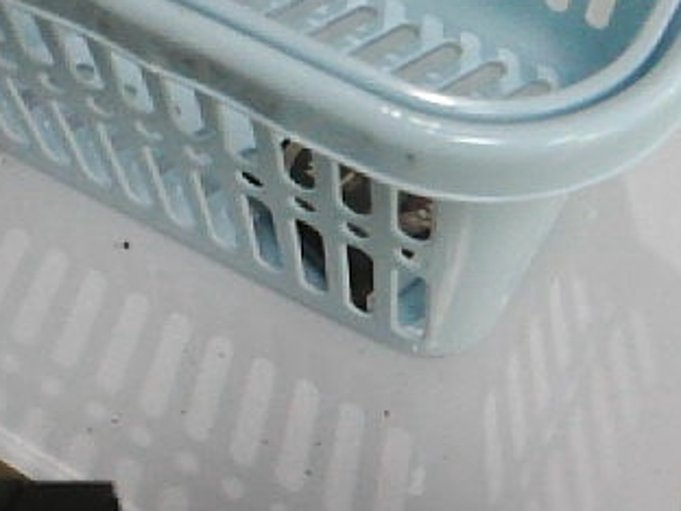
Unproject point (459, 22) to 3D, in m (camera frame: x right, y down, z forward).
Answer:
(0.054, -0.104, 0.483)

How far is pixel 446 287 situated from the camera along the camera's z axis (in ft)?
1.11

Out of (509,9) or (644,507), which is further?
(509,9)

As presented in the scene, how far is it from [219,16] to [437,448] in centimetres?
20.1

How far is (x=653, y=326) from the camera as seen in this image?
41.7 centimetres

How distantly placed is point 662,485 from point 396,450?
9.7 centimetres

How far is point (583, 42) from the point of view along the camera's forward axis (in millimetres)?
461

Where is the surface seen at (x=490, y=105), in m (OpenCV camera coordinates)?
(0.033, -0.033, 0.236)

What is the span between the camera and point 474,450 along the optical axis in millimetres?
391

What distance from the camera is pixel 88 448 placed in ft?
1.29

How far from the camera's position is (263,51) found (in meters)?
0.24

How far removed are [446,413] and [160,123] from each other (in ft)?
0.49

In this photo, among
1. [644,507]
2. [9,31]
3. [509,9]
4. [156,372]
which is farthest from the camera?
[509,9]

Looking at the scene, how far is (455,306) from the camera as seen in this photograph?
1.164 feet

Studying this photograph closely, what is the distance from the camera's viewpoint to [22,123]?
41.0 cm

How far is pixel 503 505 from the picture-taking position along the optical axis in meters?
0.38

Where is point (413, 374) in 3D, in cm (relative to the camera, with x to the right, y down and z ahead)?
(2.8, 4.5, 40.6)

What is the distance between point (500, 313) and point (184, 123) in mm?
134

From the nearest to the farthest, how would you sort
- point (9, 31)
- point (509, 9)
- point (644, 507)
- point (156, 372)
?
1. point (9, 31)
2. point (644, 507)
3. point (156, 372)
4. point (509, 9)

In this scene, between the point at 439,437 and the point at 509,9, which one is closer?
the point at 439,437

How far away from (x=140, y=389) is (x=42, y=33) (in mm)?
138

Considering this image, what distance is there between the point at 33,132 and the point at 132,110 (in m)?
0.08

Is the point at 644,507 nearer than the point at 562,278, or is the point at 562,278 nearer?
the point at 644,507
